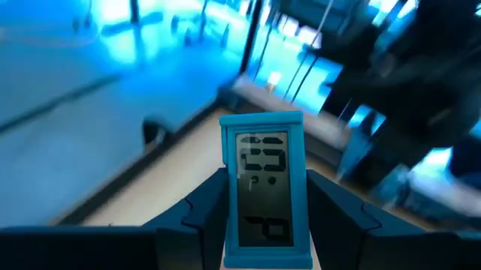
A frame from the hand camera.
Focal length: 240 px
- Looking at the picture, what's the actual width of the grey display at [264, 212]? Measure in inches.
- Roughly 0.8 inches.
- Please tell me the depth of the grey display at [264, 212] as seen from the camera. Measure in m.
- Roughly 0.095 meters.
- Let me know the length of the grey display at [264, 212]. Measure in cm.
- Roughly 4.4 centimeters.
